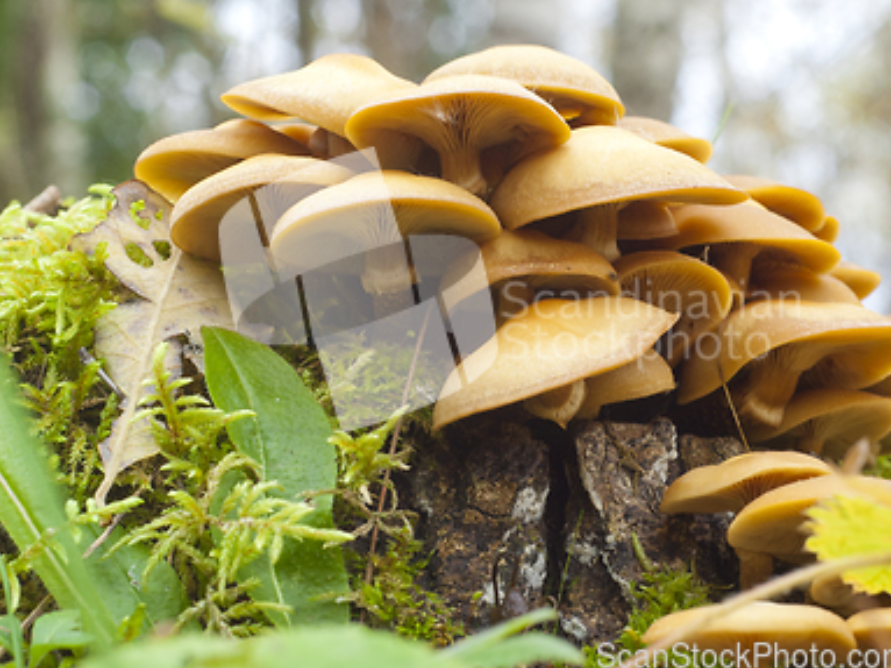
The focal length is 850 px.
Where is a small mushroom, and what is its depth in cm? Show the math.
Pixel: (603, 185)
Edges: (492, 196), (740, 192)
Apparent span = sqrt((740 - 492)**2 + (196 - 192)**2) = 248 px
Physical span ~ 4.4 cm
Distance from the camera = focal length * physical span / apparent span = 850 * 4.4 / 248 = 15.1 cm
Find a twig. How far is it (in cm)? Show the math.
Pixel: (394, 448)
Edges: (361, 615), (426, 308)
Apparent span = sqrt((426 - 361)**2 + (615 - 308)**2) = 314 px
Physical span ~ 5.2 cm
Distance from the camera = focal length * physical span / apparent span = 850 * 5.2 / 314 = 14.1 cm
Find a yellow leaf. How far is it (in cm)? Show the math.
Pixel: (147, 310)
Edges: (101, 503), (157, 194)
Apparent span = sqrt((157 - 101)**2 + (503 - 194)**2) = 314 px
Physical span ~ 5.9 cm
Distance from the camera = focal length * physical span / apparent span = 850 * 5.9 / 314 = 16.0 cm
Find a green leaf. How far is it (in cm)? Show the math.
Pixel: (284, 464)
Edges: (247, 338), (322, 622)
Apparent span = sqrt((322 - 247)**2 + (622 - 338)**2) = 294 px
Physical span ~ 4.9 cm
Distance from the camera = focal length * physical span / apparent span = 850 * 4.9 / 294 = 14.2 cm
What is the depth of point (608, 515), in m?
0.146
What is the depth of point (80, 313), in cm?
15.5
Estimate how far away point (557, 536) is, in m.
0.150
